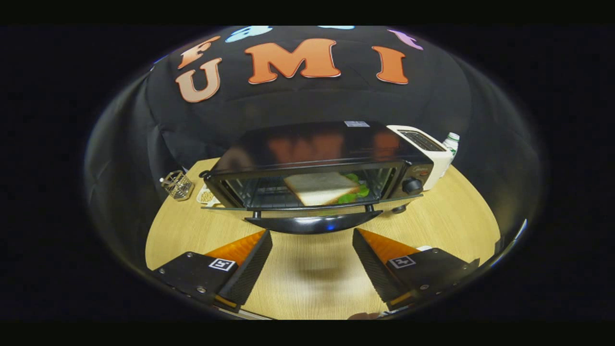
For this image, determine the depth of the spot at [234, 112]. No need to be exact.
62 centimeters.
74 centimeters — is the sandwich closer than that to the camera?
Yes.
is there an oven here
Yes.
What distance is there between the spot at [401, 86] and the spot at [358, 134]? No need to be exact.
53 centimeters.
